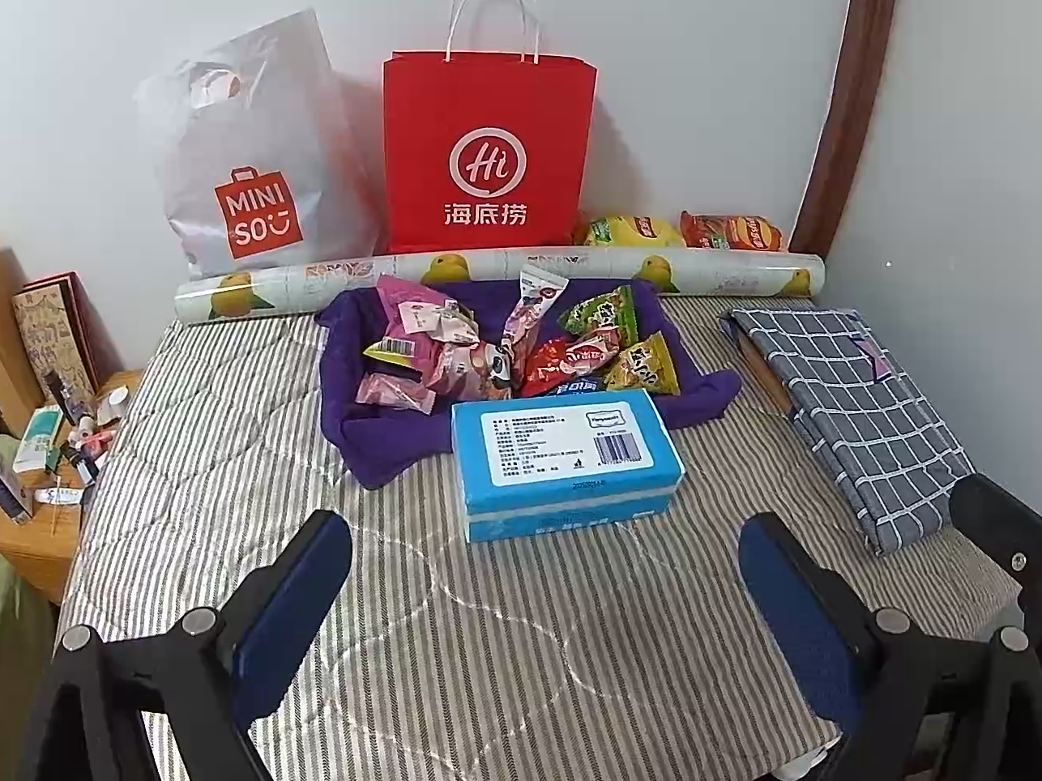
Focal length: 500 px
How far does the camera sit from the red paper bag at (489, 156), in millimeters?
504mm.
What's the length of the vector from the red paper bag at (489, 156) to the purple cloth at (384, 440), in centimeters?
32.6cm.
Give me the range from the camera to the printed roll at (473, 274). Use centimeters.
53.3cm.
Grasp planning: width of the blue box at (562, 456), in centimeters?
9.8cm.
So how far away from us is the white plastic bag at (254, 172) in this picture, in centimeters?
41.7cm.
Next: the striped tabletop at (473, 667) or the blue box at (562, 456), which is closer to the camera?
The striped tabletop.
